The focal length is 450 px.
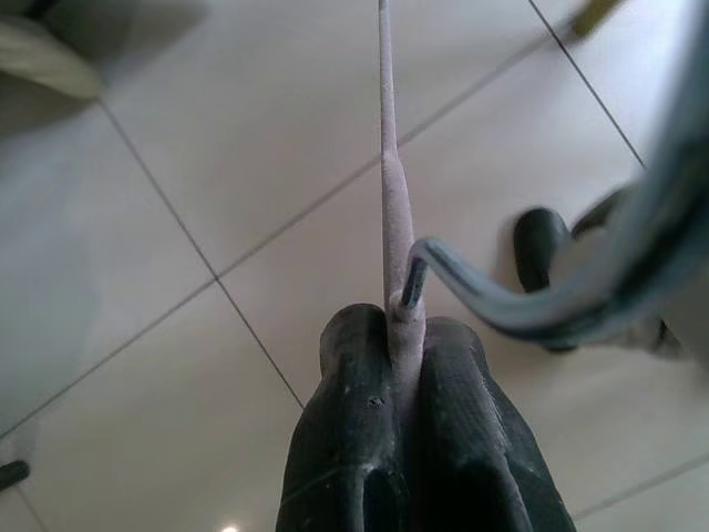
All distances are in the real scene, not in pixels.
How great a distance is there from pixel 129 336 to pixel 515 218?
0.602 m

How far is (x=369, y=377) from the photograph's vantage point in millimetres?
70

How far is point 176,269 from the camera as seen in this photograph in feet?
2.200

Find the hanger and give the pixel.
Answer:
[390,188]

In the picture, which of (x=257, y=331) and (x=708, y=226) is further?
(x=257, y=331)

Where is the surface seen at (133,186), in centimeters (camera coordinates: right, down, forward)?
(-33.7, -11.8, 68.6)

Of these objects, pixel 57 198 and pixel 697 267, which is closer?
pixel 697 267

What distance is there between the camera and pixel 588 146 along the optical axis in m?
0.535

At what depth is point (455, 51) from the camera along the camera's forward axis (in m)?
0.549

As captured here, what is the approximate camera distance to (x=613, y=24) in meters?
0.514

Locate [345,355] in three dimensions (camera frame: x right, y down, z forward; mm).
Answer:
(-2, 15, 76)

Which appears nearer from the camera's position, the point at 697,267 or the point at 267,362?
the point at 697,267

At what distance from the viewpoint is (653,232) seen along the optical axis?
2.88 inches

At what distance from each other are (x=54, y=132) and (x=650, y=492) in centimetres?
100.9

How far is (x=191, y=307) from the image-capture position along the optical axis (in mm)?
670

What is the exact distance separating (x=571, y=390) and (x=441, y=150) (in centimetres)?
34.3

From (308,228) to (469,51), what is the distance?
30.0 centimetres

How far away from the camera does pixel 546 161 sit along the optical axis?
1.791 ft
